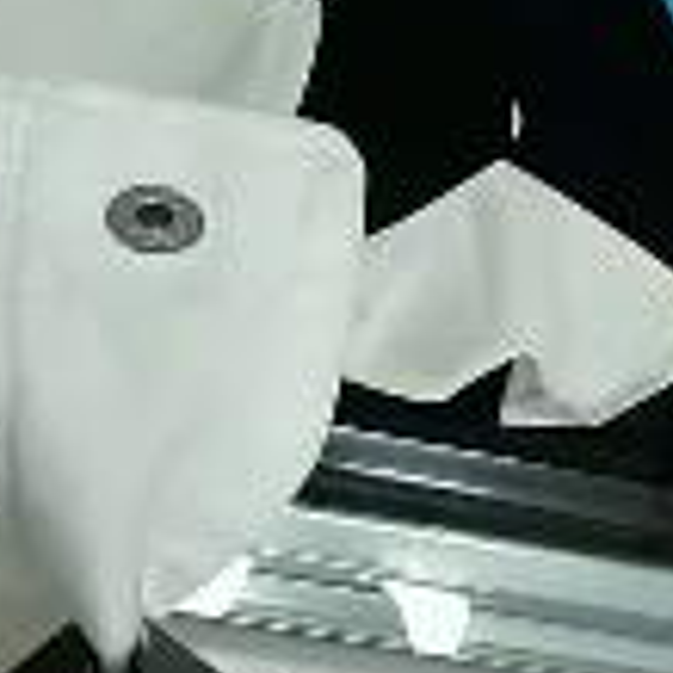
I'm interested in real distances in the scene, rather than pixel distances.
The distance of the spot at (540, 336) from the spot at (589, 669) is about 11.8 cm.
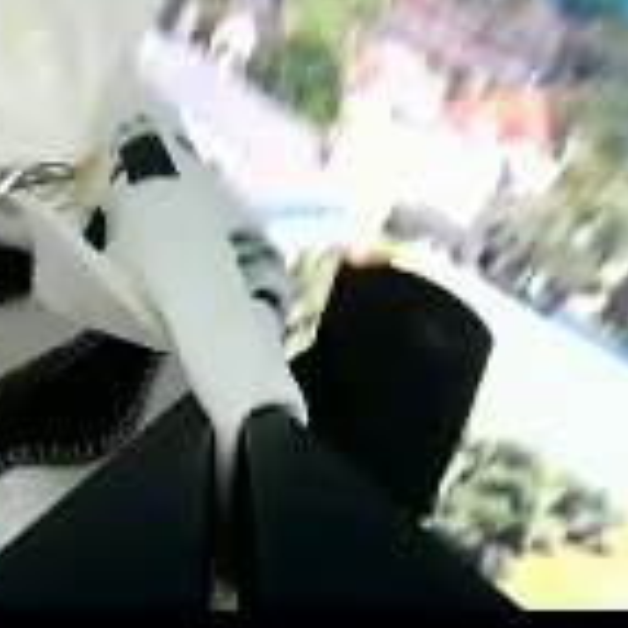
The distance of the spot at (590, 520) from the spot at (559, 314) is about 10.3 cm.
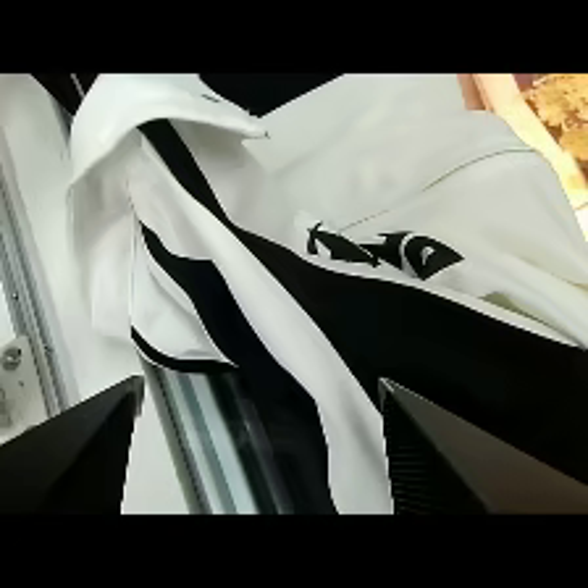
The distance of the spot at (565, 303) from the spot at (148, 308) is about 25.7 cm.
